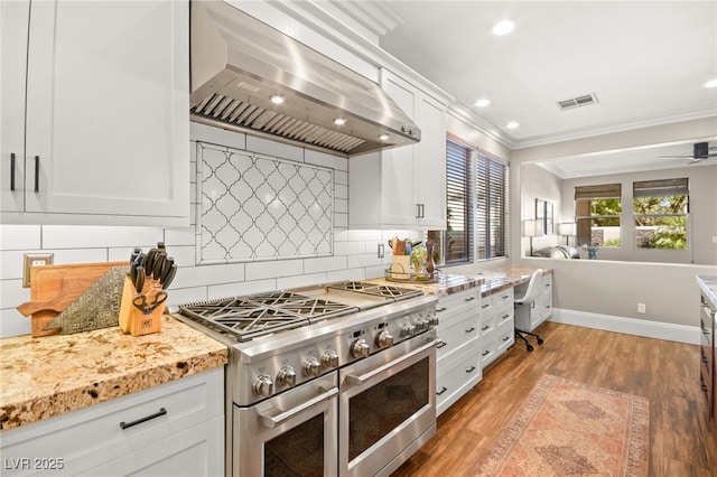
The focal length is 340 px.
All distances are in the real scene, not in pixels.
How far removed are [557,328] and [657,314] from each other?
1.16 m

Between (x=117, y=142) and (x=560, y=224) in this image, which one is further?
(x=560, y=224)

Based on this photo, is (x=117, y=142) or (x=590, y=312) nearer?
(x=117, y=142)

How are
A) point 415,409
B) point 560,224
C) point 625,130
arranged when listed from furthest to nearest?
point 560,224 → point 625,130 → point 415,409

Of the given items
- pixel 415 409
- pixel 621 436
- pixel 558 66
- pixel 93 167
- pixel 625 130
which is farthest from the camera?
pixel 625 130

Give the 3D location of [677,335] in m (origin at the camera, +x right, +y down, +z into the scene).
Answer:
(3.96, 1.20, 4.23)

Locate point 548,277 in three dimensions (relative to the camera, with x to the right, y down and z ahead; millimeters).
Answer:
(2776, 565, 4977)

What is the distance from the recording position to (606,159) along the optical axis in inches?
246

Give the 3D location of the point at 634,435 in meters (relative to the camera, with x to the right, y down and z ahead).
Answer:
(1.85, 1.31, 2.28)

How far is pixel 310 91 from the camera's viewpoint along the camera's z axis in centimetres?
147

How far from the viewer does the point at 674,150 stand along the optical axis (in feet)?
18.6

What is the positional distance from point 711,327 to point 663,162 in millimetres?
5998

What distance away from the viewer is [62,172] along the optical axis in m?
1.09

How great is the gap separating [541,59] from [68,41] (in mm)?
3161

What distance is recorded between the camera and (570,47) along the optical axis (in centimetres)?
268

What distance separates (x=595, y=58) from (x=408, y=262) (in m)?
2.33

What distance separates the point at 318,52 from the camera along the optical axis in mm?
1936

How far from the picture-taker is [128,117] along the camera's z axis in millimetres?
1221

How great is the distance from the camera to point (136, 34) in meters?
1.24

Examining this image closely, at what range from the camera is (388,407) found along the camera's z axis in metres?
1.72

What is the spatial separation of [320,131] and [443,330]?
1510 millimetres

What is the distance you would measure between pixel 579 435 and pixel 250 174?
2707 mm
